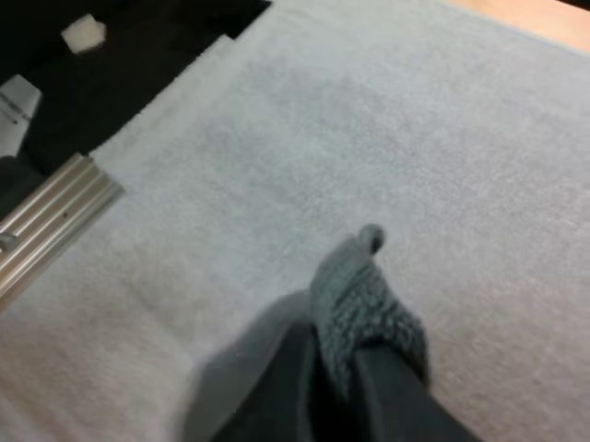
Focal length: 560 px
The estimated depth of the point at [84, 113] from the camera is 65.5 centimeters.
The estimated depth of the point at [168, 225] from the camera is 56.1 centimeters.
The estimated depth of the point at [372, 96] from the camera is 59.2 centimeters.
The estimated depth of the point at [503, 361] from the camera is 44.2 centimeters.
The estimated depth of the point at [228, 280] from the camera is 51.9 centimeters.
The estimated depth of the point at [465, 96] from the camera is 56.9 centimeters.
